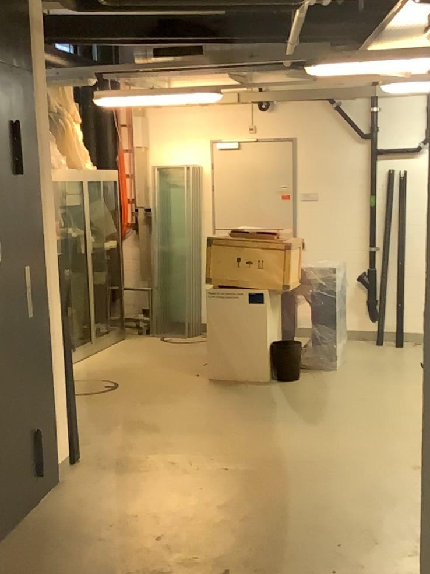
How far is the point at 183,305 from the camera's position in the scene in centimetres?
152

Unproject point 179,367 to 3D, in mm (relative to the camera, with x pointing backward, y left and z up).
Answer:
(-1707, 65, -148)

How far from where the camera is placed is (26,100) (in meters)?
2.78

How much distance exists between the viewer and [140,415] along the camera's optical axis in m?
1.76

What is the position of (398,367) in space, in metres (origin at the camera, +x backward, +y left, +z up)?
(-2.94, -0.59, -0.26)

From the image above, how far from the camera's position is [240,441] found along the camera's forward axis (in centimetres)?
175

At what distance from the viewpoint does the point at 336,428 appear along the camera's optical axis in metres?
2.89

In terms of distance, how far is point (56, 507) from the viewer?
9.30ft

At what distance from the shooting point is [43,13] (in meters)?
2.81

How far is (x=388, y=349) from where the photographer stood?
297 cm

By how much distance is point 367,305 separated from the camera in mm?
2961
